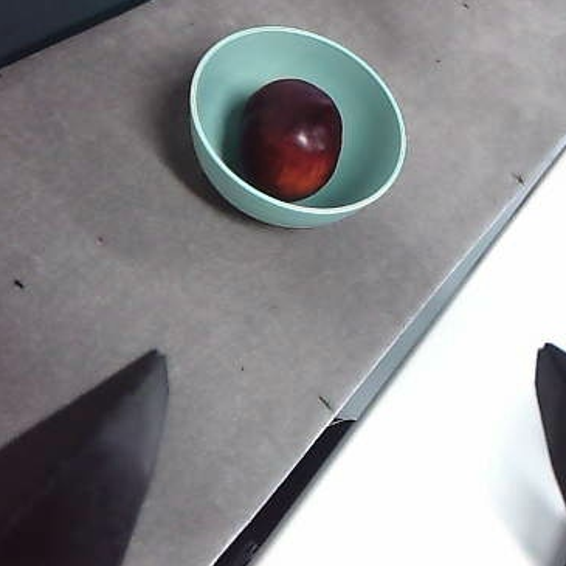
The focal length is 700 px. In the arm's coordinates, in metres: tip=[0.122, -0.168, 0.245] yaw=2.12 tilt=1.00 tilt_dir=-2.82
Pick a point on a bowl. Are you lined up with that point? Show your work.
Bowl: pixel (376, 158)
Spot straight below the gripper: (182, 559)
Gap right in the picture: about 0.079 m
Gap up in the picture: about 0.205 m
Picture right, in the arm's axes = (cos(yaw), sin(yaw)) = (cos(2.12), sin(2.12)) = (-0.522, 0.853)
Picture up, in the arm's axes = (-sin(yaw), cos(yaw)) = (-0.853, -0.522)
Move = gap right * picture right + gap up * picture up = 0.079 * (-0.522, 0.853) + 0.205 * (-0.853, -0.522) = (-0.216, -0.040) m
Target = tip + move = (0.122, -0.168) + (-0.216, -0.040) = (-0.094, -0.208) m
Length of the move = sqrt((-0.216)^2 + (-0.040)^2) = 0.220 m
Lined up (within 0.02 m)? 0.220 >= 0.02, so no
